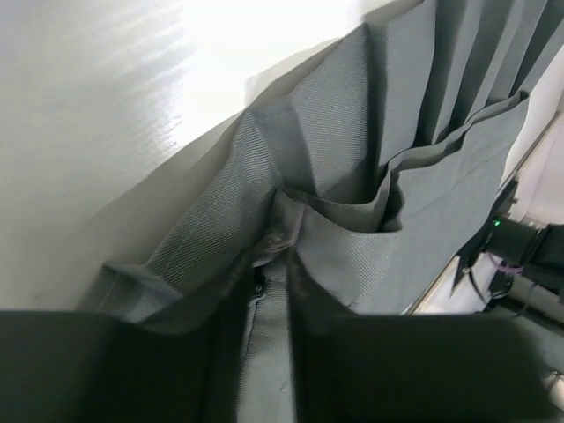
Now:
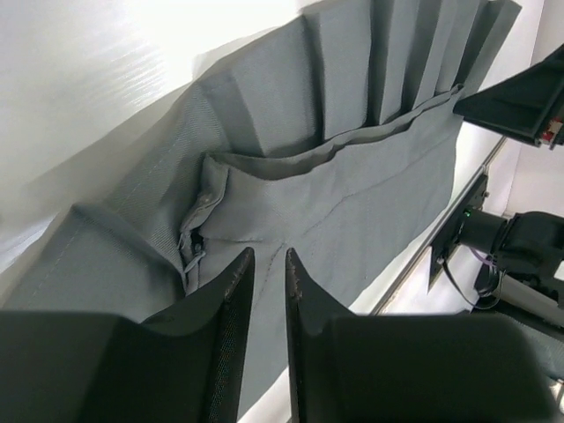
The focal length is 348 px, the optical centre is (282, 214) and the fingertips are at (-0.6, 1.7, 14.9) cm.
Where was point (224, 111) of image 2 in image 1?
[278, 143]
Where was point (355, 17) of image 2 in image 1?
[420, 24]
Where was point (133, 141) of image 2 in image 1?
[168, 189]
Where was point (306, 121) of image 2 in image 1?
[359, 144]
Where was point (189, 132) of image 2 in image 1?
[240, 171]
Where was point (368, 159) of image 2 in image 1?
[420, 183]
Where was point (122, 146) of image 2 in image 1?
[156, 196]
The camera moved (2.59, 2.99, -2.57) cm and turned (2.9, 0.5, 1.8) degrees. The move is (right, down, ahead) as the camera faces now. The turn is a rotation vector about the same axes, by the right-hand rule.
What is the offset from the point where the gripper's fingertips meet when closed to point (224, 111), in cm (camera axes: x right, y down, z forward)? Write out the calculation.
In image 1: (278, 143)
Lens distortion: small
With the camera's turn undone = (278, 143) rotated by (-2.9, -0.5, -1.8) degrees = (273, 161)
Disparity in y = 161 − 111 = 50 px
Pixels from centre = 161 − 214 = -53 px
Depth = (focal length × move down − pixels from centre × move ahead) / disparity = (348 × 2.99 − (-53) × (-2.57)) / 50 = (1040.52 − 136.21) / 50 = 904.31 / 50 = 18.1 cm
Right of the camera = (x − centre x) × depth / focal length = (224 − 282) × 18.1 / 348 = -3.0 cm
Down from the camera = (y − centre y) × depth / focal length = (111 − 214) × 18.1 / 348 = -5.4 cm
From the fingertips = (right, down, depth) − fingertips = (-3.0, -5.4, 18.1) − (-0.6, 1.7, 14.9) = (-2.4, -7.1, 3.2) cm
Would closing now pinch that exact spot? no
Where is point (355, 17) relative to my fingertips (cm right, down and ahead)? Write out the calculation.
In image 1: (420, 24)
Lens distortion: small
With the camera's turn undone = (420, 24) rotated by (-2.9, -0.5, -1.8) degrees = (407, 43)
Disparity in x = 407 − 355 = 52 px
Pixels from centre = 407 − 282 = 125 px
Depth = (focal length × move right − pixels from centre × move ahead) / disparity = (348 × 2.59 − 125 × (-2.57)) / 52 = (901.32 − (-321.25)) / 52 = 1222.57 / 52 = 23.5 cm
Right of the camera ≈ 5.0 cm
Down from the camera ≈ -13.5 cm
From the fingertips = (right, down, depth) − fingertips = (5.0, -13.5, 23.5) − (-0.6, 1.7, 14.9) = (5.6, -15.2, 8.6) cm
Would closing now pinch that exact spot? no
